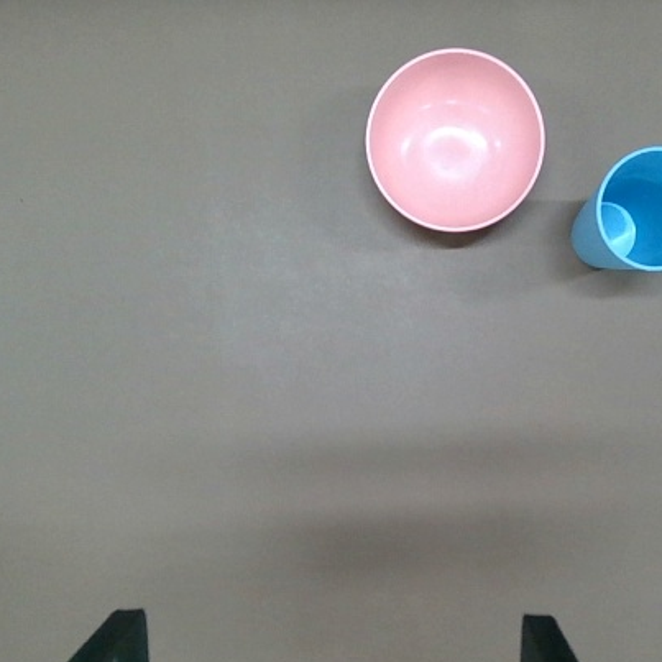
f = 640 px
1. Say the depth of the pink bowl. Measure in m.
About 0.516m
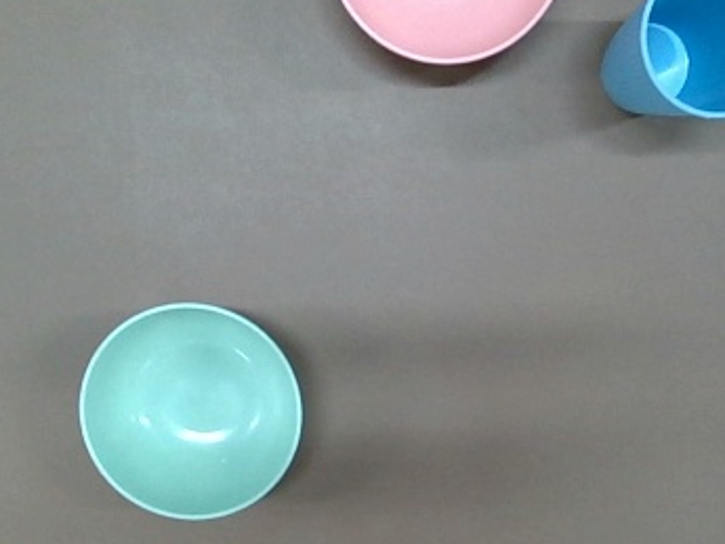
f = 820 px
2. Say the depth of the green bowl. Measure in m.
About 0.539m
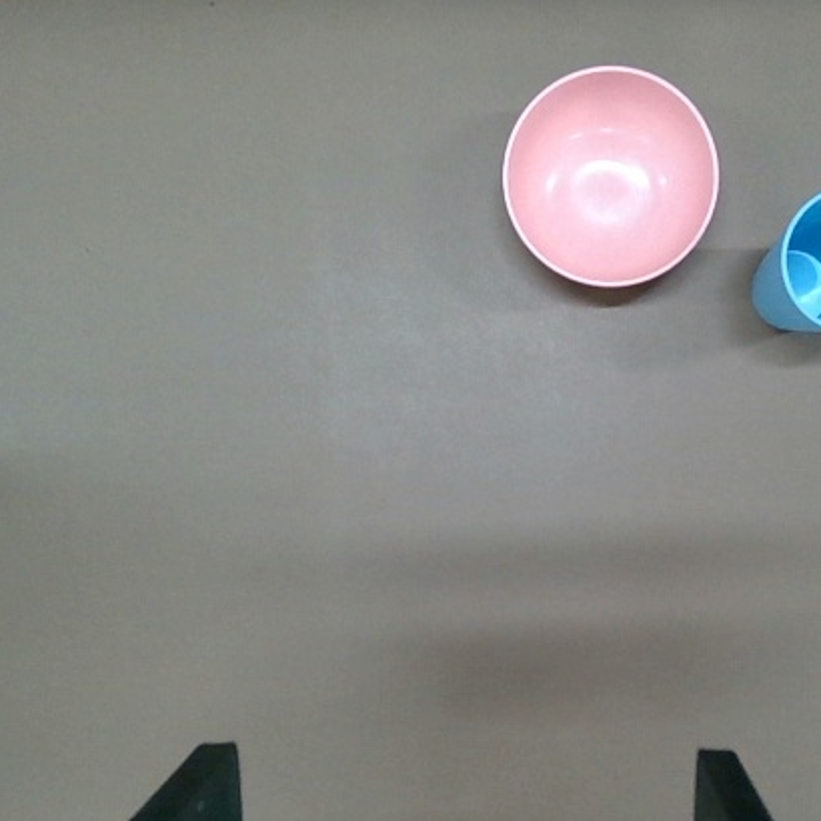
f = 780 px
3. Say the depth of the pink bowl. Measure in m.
About 0.522m
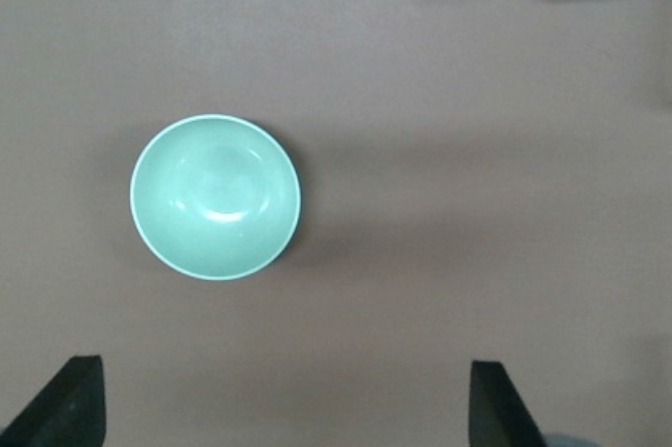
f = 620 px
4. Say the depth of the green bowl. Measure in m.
About 0.539m
